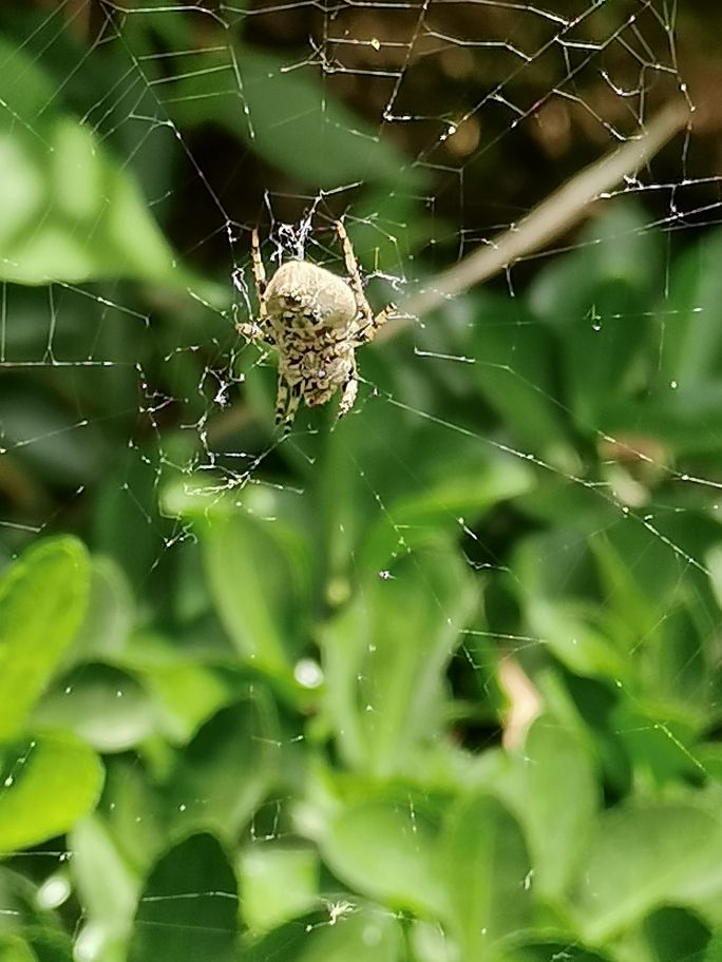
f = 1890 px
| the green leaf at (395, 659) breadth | 0.4 inches |
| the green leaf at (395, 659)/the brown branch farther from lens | The brown branch |
